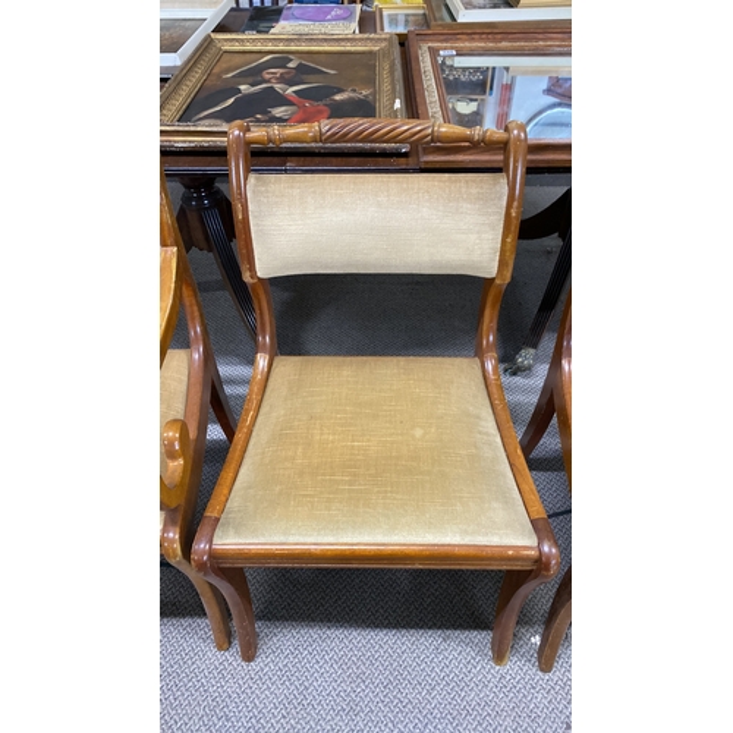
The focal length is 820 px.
Measured from the camera, the rope-twist carved detail is 1.16 meters away.
Measured from the camera, the upholstered seat cushion seen at (376, 459) is 1.22 meters away.
Measured from the camera, the wooden chair seen at (377, 409) is 1.30 meters away.
Measured from the camera, the wooden table is 1.64 meters away.
From the image, the width of the wooden table is estimated at 0.82 meters.
The object referred to as the rope-twist carved detail is roughly 0.37 meters long.
A straight line from the rope-twist carved detail seen at (373, 132) to the wooden table seen at (217, 207) would be 0.56 meters long.
